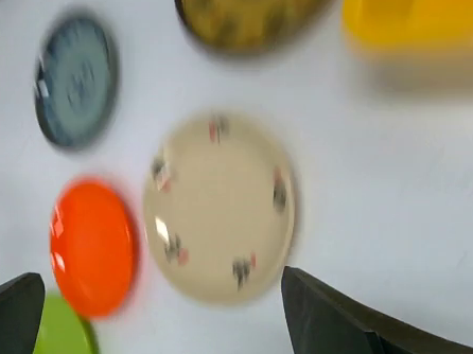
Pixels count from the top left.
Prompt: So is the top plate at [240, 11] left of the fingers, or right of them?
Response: right

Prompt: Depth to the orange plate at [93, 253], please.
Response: 45.8 cm

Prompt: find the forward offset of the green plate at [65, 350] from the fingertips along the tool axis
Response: 12.8 cm

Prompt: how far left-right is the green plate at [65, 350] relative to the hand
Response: 12.9 cm to the left

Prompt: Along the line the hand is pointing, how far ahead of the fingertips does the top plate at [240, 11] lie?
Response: 25.1 cm

